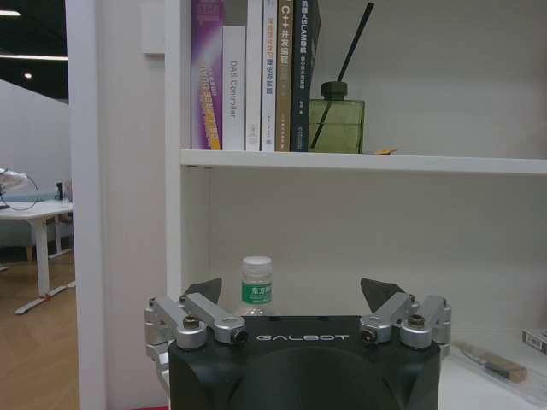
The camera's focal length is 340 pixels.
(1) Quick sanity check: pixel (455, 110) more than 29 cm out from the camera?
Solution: yes
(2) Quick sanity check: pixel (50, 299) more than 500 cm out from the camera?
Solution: no
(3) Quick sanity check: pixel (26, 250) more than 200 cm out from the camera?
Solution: yes
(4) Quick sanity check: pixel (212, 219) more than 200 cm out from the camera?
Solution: no
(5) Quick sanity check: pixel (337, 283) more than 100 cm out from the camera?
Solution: no
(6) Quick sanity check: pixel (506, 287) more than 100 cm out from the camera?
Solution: no
